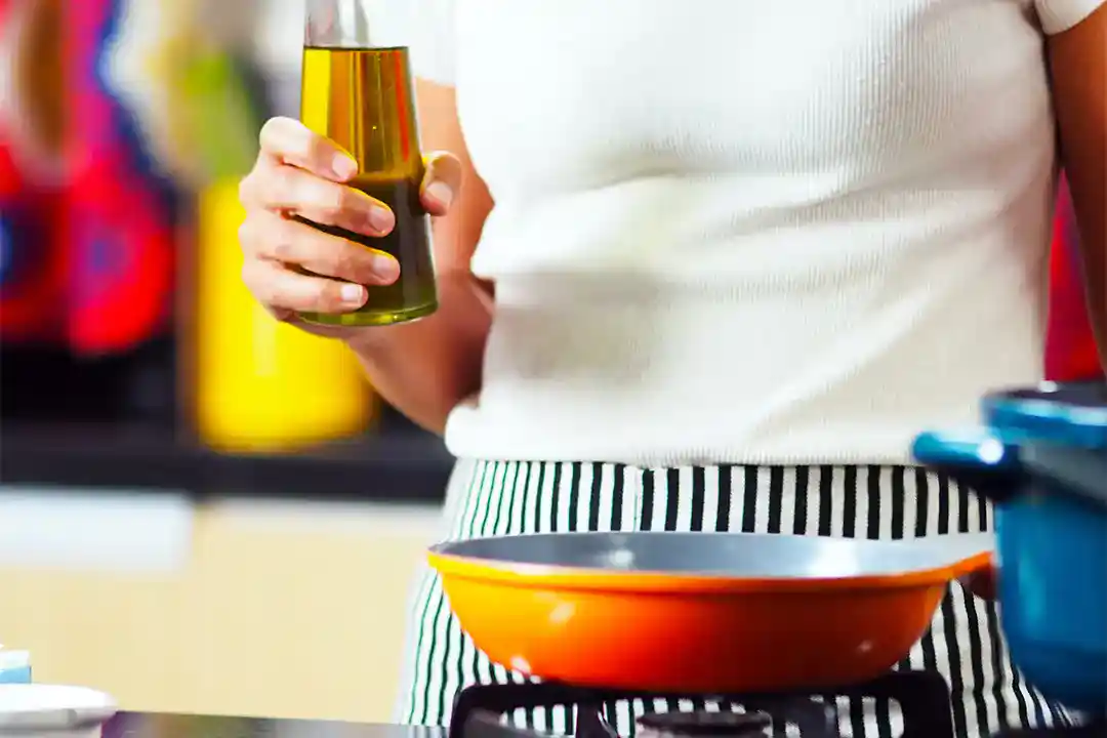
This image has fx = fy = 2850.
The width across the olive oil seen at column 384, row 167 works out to 7 cm.
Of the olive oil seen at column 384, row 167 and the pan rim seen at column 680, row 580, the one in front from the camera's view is the pan rim.
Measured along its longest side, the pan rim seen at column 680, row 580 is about 25 cm.
